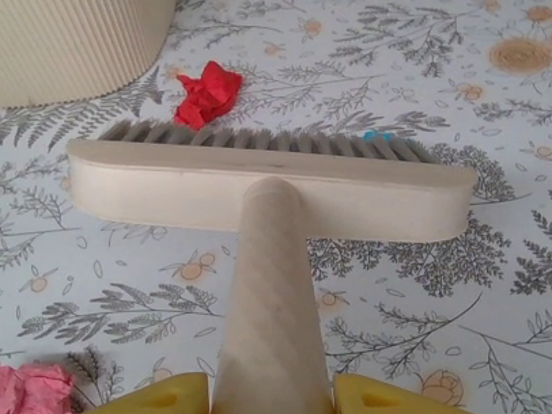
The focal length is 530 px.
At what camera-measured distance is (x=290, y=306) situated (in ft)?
0.355

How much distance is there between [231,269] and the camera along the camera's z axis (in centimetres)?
29.0

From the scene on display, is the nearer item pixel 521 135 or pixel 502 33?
pixel 521 135

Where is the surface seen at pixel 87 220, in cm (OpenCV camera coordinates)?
(-11.7, 0.8, 32.6)

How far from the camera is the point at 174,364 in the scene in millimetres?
260

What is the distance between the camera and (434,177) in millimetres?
197

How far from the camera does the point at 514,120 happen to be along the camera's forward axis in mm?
334

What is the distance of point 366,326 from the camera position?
0.852ft

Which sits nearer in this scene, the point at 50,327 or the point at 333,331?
the point at 333,331

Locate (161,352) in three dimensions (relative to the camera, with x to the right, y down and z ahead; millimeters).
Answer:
(-58, 73, 265)

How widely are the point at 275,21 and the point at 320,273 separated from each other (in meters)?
0.248

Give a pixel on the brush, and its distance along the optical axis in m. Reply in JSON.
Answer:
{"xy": [272, 187], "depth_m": 0.178}

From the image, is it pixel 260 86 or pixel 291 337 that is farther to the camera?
pixel 260 86

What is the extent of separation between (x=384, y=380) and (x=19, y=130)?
31.5 cm

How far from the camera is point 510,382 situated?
235 mm

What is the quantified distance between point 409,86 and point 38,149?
26.6 cm

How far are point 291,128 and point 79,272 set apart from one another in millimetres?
161

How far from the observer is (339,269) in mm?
282
